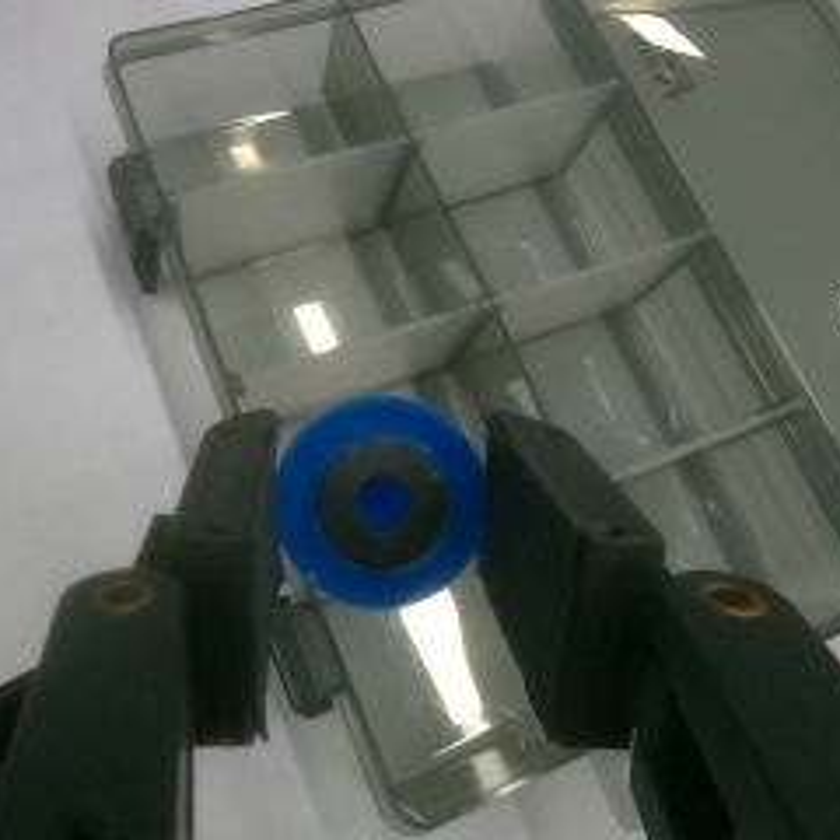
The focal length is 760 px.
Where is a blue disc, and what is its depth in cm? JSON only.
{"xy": [365, 421], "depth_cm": 8.8}
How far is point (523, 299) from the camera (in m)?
0.182
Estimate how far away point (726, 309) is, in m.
0.199
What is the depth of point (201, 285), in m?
0.216
